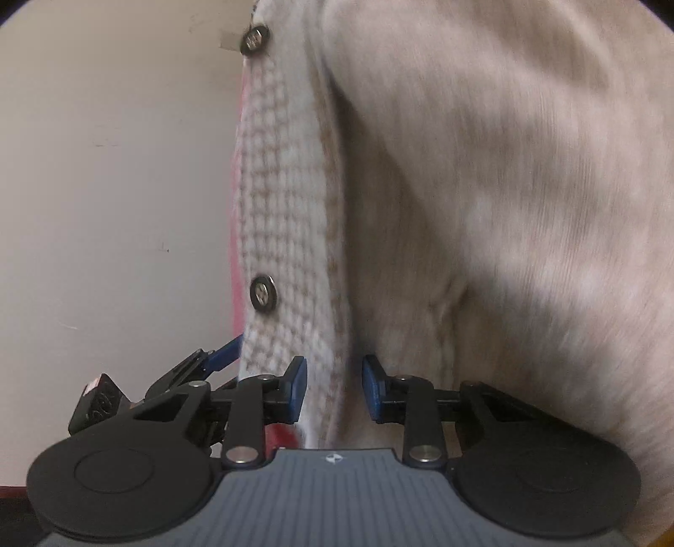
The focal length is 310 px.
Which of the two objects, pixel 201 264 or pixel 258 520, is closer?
pixel 258 520

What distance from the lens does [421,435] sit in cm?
6.7

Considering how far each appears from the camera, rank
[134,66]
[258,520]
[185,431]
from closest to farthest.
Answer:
[258,520] → [185,431] → [134,66]

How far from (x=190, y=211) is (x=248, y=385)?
950 mm

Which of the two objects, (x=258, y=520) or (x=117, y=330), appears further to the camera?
(x=117, y=330)

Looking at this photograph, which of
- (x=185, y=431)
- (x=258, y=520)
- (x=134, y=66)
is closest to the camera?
(x=258, y=520)

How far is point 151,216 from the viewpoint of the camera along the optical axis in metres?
0.814

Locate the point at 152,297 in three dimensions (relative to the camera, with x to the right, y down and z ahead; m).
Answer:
(-0.576, 0.017, 0.847)

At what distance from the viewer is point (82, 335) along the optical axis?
70.6 cm

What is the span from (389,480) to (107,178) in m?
1.027

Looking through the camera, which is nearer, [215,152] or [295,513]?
[295,513]

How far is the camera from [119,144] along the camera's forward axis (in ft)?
2.287

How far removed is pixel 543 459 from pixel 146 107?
3.670 feet

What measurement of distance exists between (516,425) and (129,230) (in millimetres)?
1006

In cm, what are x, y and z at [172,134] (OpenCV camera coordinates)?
(-52.5, -50.0, 79.5)

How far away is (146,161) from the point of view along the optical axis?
765mm

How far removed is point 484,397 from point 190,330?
3.275 feet

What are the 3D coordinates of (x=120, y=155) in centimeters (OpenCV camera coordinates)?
(-66.1, -41.6, 71.0)

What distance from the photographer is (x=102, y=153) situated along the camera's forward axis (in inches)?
26.42

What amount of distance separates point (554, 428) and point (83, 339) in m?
1.062

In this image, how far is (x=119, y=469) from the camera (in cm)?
4.5

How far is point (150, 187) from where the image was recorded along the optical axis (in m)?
0.793

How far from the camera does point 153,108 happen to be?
73.0cm
